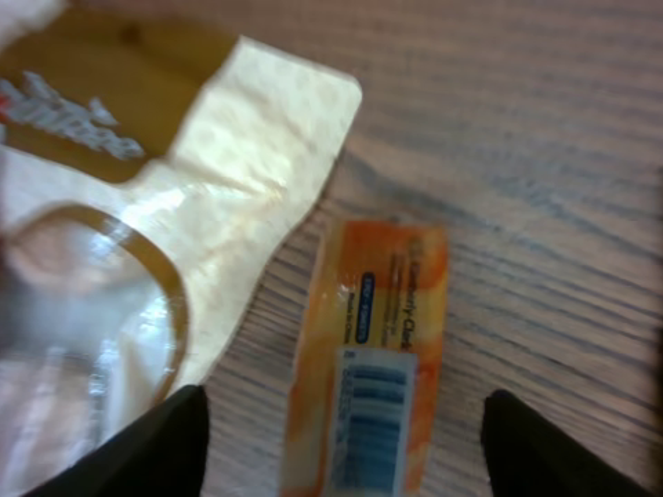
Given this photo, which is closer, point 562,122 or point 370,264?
point 370,264

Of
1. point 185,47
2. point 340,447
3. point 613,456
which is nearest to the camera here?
point 340,447

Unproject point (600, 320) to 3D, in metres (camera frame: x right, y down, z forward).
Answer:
(0.079, 0.021, 0.128)

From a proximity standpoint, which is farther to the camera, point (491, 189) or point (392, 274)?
point (491, 189)

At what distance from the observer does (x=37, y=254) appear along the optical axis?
131mm

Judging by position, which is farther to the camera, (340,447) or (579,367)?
(579,367)

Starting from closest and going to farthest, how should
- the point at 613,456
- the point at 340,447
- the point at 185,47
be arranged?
1. the point at 340,447
2. the point at 613,456
3. the point at 185,47

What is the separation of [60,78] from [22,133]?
0.022 m

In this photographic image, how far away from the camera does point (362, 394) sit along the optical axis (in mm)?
88

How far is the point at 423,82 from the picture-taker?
14.0 centimetres

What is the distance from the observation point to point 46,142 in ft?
0.422

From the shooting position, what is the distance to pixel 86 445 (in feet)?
0.439

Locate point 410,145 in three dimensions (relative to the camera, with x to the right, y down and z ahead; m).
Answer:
(0.025, -0.032, 0.140)

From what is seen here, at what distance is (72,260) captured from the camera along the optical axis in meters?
0.129

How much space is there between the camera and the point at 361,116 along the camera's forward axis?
0.143 meters

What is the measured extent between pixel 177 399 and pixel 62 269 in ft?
0.226

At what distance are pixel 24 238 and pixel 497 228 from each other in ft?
0.457

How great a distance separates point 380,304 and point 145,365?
85 mm

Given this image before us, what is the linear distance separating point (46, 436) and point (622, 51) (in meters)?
0.206

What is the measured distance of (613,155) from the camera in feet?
0.426

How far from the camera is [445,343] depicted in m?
0.135

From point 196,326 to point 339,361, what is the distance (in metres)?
0.063

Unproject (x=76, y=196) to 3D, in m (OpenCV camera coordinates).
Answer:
(-0.070, -0.014, 0.125)
